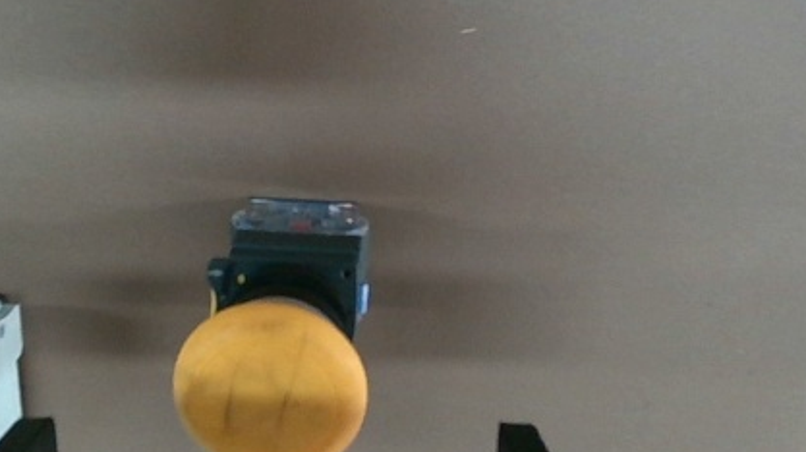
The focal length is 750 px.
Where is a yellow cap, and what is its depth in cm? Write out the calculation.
Pixel: (271, 381)
Opposite edges: (174, 388), (366, 388)
Apparent size = 366 − 174 = 192 px
Real size ≈ 3.8 cm
Distance from the camera = focal length × real size / apparent size = 750 × 3.8 / 192 = 14.8 cm
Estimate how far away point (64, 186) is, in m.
0.22
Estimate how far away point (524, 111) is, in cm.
21.0
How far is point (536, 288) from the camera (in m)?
0.23
